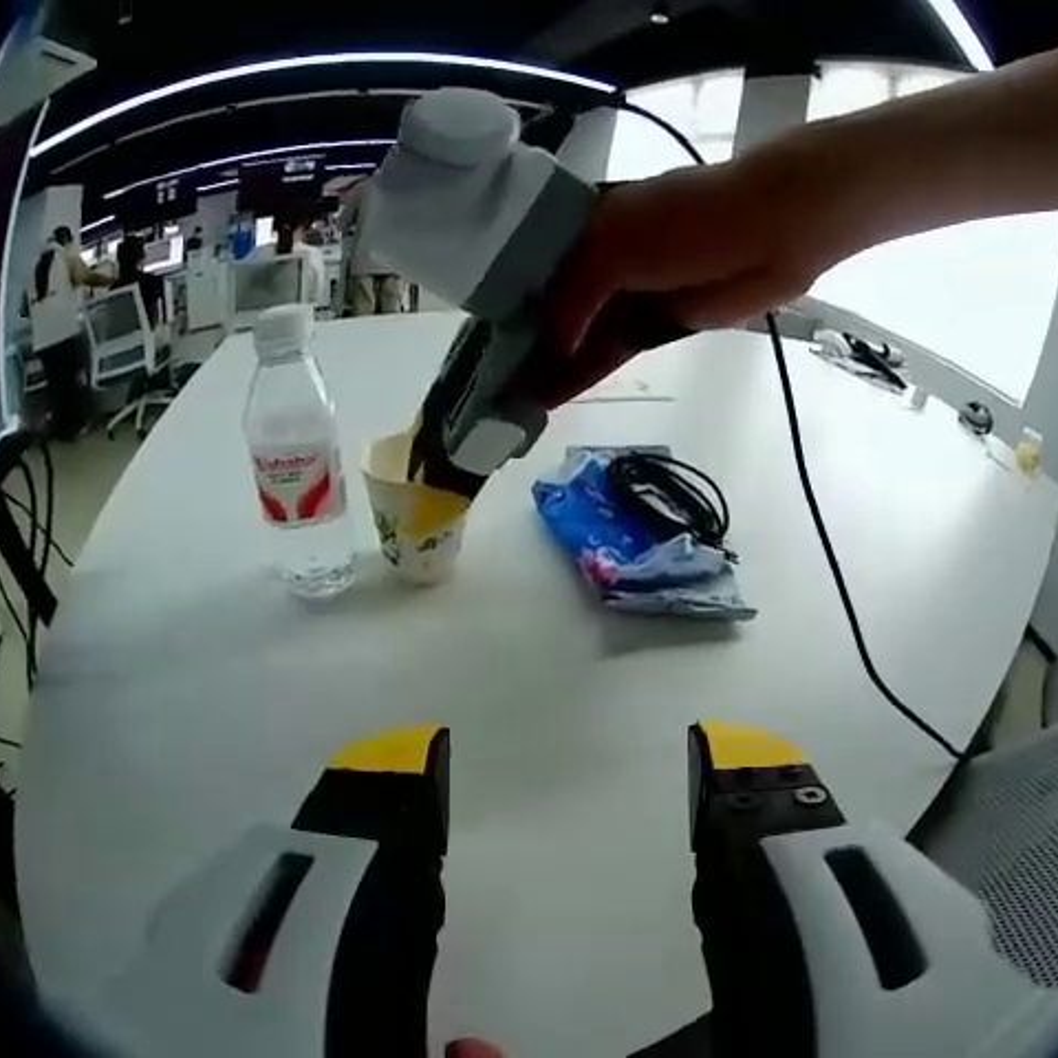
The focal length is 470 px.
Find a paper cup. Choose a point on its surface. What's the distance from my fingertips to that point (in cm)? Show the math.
Where the fingertips would meet: at (560, 704), depth: about 12.4 cm
Paper cup: at (419, 519), depth: about 21.1 cm
Forward = object depth - fingertip depth = 21.1 - 12.4 = 8.7 cm
Right of the fingertips: about -6.7 cm
Down from the fingertips: about -5.3 cm
Distance = sqrt(forward^2 + right^2 + down^2) = sqrt(8.7^2 + (-6.7)^2 + (-5.3)^2) = 12.2 cm
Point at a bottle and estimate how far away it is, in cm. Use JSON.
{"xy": [287, 424], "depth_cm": 19.9}
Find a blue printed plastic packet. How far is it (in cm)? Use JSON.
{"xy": [640, 574], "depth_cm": 28.9}
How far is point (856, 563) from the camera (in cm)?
38.0
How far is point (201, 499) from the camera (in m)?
0.327
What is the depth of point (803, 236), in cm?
12.2
